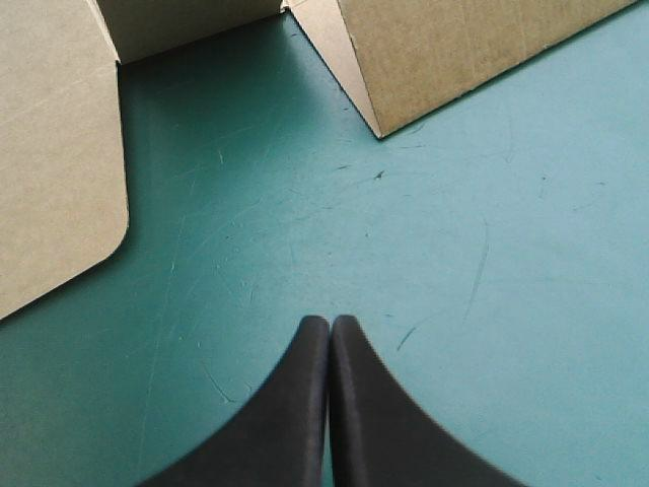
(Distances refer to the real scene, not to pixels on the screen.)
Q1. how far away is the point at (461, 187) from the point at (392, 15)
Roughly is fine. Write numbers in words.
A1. Nine centimetres.

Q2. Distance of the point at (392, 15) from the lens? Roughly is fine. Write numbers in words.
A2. Twenty-three centimetres.

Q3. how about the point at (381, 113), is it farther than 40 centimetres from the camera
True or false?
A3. False.

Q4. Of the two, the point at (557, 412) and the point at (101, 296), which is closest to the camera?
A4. The point at (557, 412).

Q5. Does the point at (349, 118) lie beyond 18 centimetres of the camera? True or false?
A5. True.

